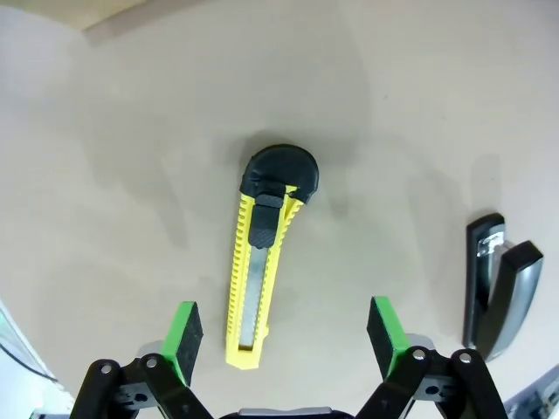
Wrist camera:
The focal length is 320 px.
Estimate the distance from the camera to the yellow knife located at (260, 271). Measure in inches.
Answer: 6.9
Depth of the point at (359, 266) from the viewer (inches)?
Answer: 7.3
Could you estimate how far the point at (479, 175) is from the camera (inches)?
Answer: 6.9
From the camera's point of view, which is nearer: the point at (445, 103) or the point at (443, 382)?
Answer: point at (443, 382)
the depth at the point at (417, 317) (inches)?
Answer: 8.1
